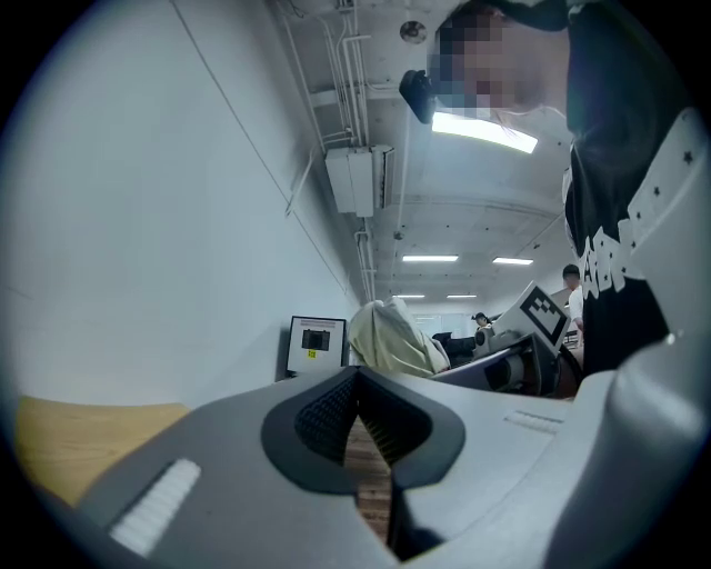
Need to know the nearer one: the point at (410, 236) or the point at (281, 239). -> the point at (281, 239)
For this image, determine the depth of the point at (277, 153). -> 3.4 feet
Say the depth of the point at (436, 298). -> 22.1 feet
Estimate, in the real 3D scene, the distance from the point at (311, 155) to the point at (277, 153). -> 1.8 feet
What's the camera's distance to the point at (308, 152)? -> 5.2 feet
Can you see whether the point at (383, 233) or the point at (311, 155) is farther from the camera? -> the point at (383, 233)
